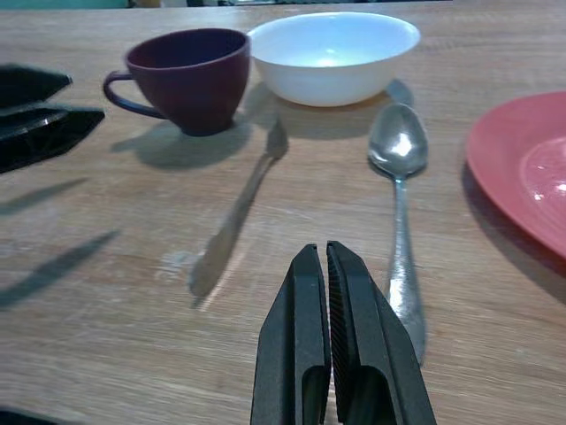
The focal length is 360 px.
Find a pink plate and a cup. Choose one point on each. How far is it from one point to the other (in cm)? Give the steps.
Pink plate: pixel (517, 141), depth: about 23.4 cm
Cup: pixel (191, 73), depth: about 24.8 cm
Gap in the image plane: about 22.4 cm
Depth gap = 24.8 - 23.4 = 1.4 cm
Straight-line distance = sqrt(gap in the image plane^2 + depth gap^2) = sqrt(22.4^2 + 1.4^2) = 22.4 cm
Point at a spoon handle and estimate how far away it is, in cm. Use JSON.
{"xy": [403, 296], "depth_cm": 17.1}
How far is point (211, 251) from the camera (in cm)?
21.0
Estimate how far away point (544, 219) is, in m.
0.188
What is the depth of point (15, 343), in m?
0.177
